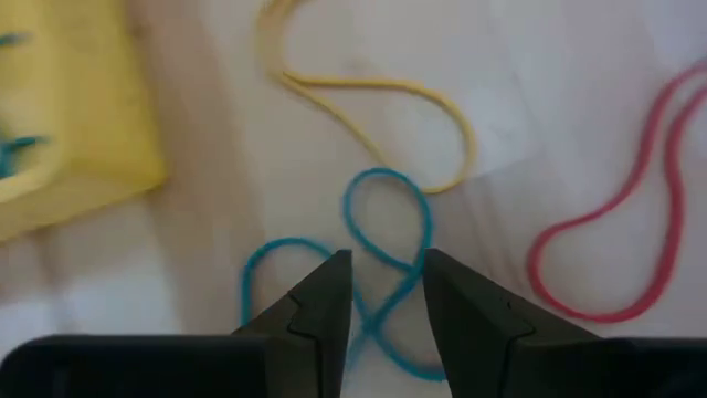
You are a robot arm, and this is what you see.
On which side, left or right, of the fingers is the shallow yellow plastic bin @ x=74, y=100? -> left
